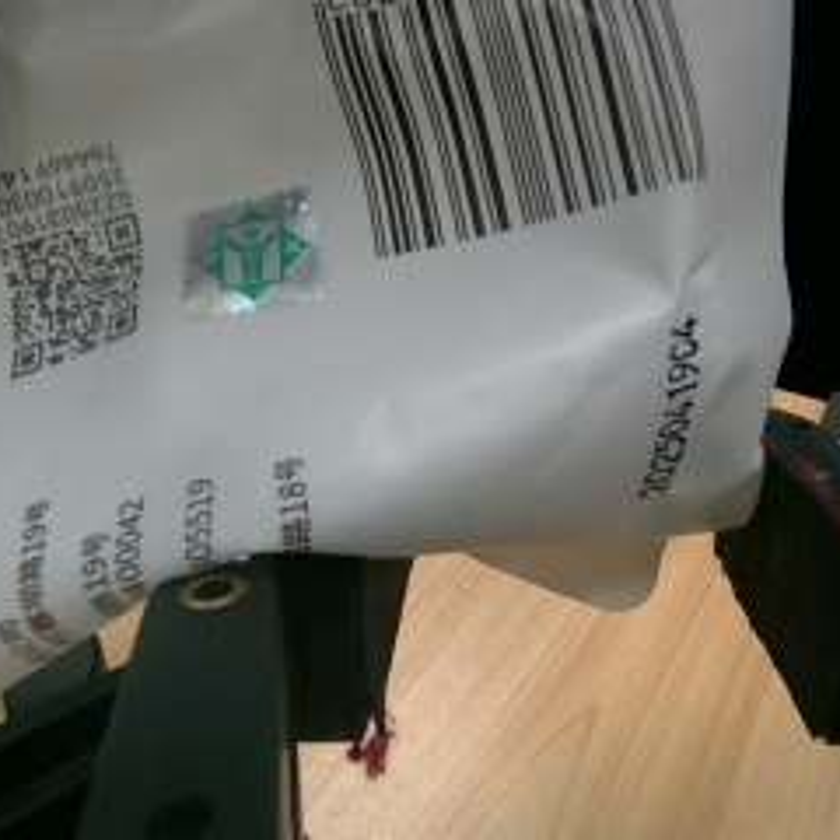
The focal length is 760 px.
<question>What gripper opening do I need for the barcode at pixel (75, 271)? Give it in cm. Number only.</question>
<answer>1.2</answer>
<question>Give me the depth of the barcode at pixel (75, 271). Give it in cm. Number only.</question>
<answer>6.6</answer>
